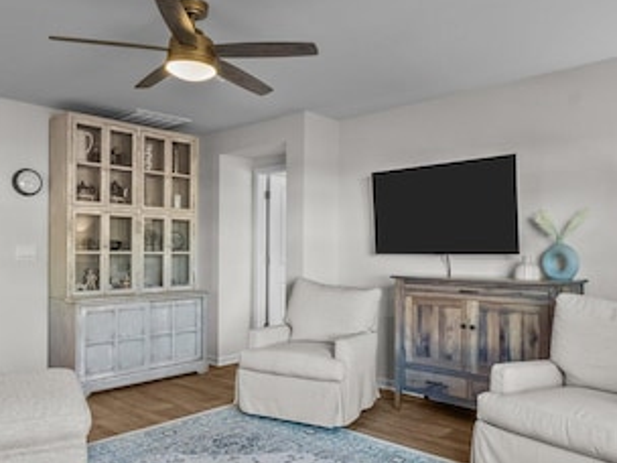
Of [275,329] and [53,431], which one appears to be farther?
[275,329]

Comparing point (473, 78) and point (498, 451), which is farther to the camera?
point (473, 78)

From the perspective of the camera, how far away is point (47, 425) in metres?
2.33

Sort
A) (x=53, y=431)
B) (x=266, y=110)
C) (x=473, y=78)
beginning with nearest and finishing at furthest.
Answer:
(x=53, y=431) < (x=473, y=78) < (x=266, y=110)

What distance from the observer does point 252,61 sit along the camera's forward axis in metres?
3.50

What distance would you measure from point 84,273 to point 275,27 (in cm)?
277

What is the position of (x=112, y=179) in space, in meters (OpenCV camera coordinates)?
(-1.77, -0.46, 4.73)

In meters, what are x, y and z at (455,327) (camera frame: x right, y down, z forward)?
(1.01, 0.67, 3.71)

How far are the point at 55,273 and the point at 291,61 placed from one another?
2650mm

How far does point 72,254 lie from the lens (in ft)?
14.1

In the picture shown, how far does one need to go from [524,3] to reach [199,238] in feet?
12.7

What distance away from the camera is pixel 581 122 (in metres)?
3.64

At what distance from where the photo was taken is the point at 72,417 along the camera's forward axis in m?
2.39

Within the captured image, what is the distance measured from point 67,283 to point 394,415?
2767 millimetres

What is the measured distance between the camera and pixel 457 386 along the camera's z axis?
3.66 metres

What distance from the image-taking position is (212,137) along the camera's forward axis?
18.3ft

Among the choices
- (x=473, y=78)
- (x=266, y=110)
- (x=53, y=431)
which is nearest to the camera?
(x=53, y=431)

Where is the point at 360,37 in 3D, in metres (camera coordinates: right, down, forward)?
(0.29, -1.11, 3.10)

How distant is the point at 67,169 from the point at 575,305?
3.79 metres

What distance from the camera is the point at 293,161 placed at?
477 cm

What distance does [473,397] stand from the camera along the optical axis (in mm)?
3587

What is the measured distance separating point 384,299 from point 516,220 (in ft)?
4.32
